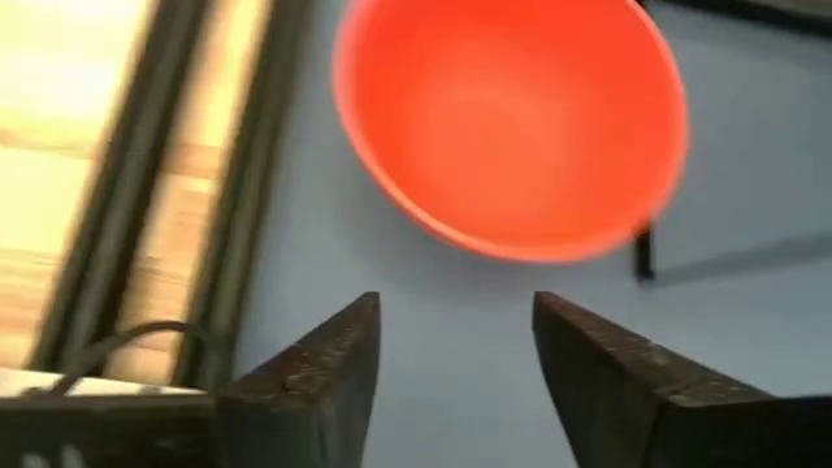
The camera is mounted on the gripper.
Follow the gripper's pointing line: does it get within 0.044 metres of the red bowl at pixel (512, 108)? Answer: No
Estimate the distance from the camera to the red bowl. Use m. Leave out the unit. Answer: 0.227
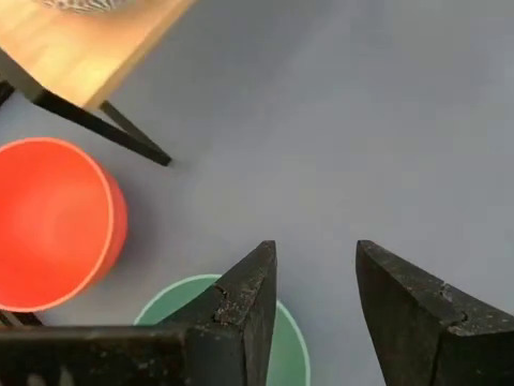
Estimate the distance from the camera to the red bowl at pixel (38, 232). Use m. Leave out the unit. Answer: 0.357
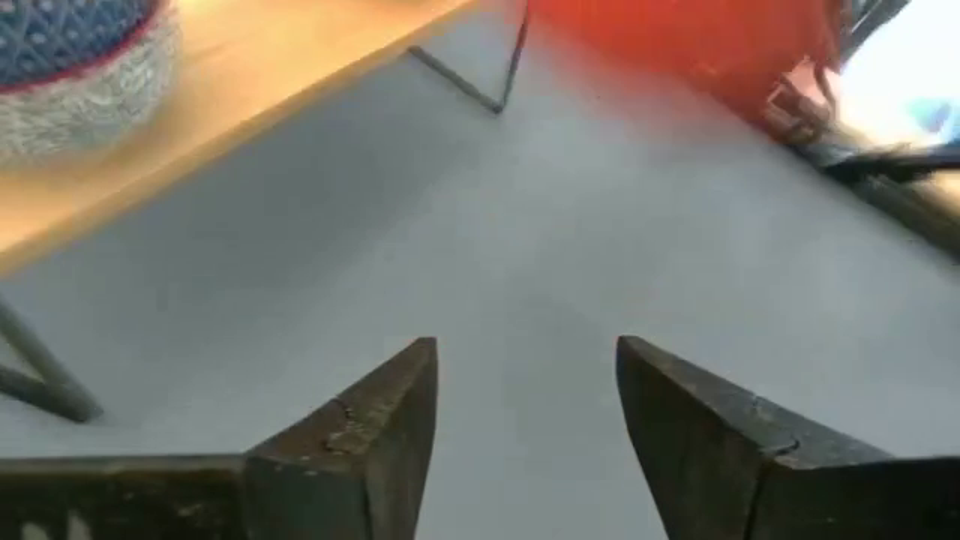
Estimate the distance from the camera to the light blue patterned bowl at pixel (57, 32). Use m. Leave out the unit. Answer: 0.155
